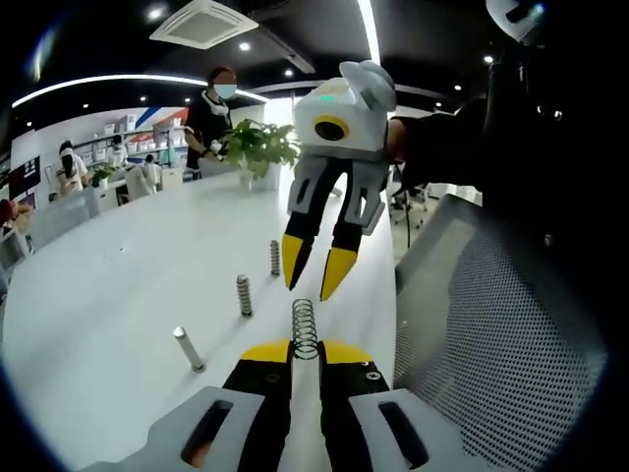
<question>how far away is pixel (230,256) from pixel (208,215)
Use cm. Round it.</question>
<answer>28</answer>
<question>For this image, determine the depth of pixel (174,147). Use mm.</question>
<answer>3301</answer>
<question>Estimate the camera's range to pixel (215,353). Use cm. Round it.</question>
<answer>18</answer>
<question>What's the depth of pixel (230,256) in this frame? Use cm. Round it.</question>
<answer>37</answer>
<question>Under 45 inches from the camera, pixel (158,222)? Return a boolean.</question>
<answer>True</answer>
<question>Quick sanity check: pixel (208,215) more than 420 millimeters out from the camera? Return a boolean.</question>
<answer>True</answer>
